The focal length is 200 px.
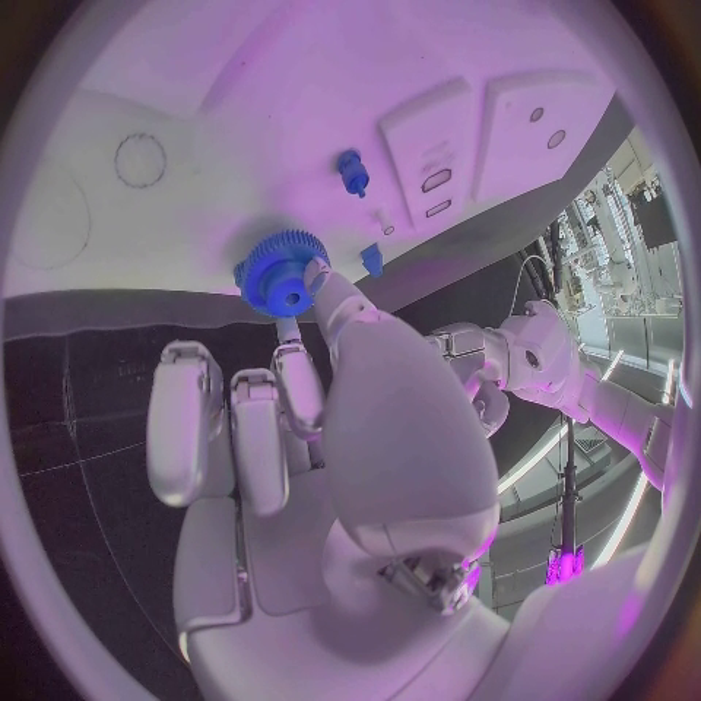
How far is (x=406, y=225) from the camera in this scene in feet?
0.575

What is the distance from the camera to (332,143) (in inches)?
3.07

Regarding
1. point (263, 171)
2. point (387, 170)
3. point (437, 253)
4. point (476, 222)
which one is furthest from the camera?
point (437, 253)

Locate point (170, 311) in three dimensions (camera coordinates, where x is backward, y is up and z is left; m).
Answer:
(-0.140, 0.028, 0.162)

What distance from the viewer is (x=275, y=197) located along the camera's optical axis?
0.318 feet

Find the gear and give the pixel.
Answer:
(278, 273)

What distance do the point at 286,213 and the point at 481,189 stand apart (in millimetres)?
167

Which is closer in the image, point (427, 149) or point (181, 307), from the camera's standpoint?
point (427, 149)

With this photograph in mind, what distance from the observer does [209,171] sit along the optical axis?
63 mm

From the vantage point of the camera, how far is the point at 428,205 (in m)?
0.138

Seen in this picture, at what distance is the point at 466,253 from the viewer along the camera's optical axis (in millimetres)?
311

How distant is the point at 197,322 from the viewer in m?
0.185

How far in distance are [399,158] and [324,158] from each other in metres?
0.043

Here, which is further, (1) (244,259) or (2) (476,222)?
(2) (476,222)

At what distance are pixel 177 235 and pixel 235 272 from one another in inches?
2.18

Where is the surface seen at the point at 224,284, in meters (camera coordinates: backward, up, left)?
(-0.148, 0.045, 0.102)

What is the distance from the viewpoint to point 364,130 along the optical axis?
0.246 ft

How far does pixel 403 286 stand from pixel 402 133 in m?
0.328
